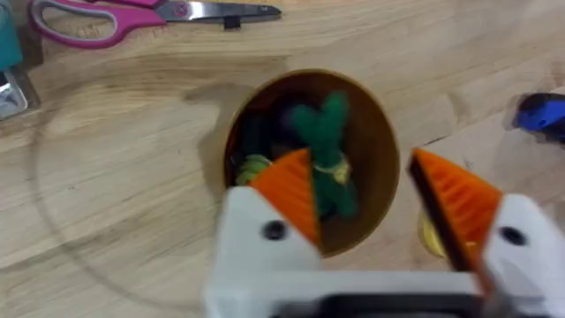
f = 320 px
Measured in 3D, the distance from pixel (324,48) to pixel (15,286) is 37 cm.
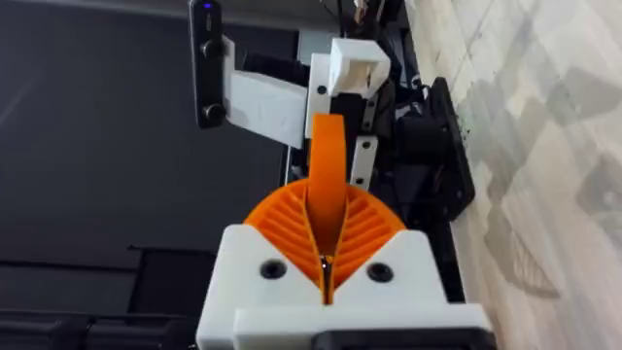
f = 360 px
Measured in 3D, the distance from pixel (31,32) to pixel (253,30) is 185 cm.
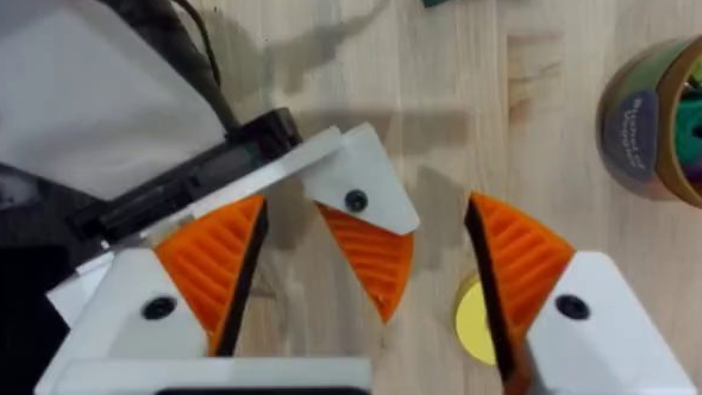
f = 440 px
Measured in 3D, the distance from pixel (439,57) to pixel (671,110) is 17 cm.
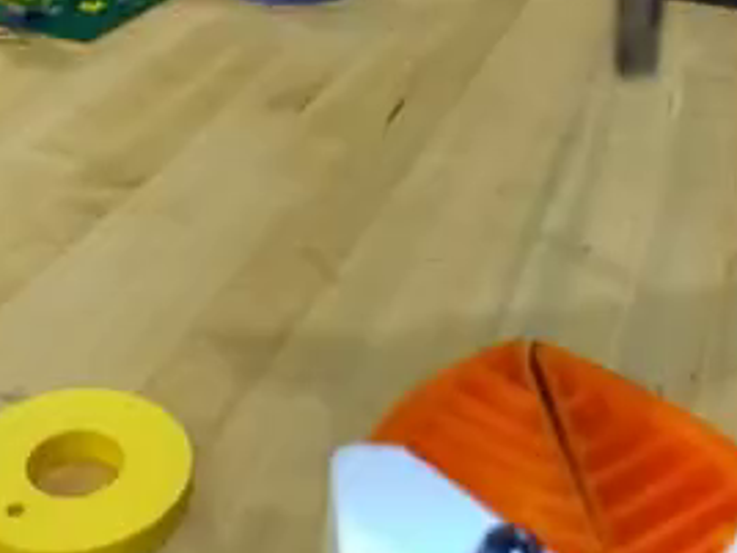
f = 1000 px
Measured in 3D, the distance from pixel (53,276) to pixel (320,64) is 33 cm.
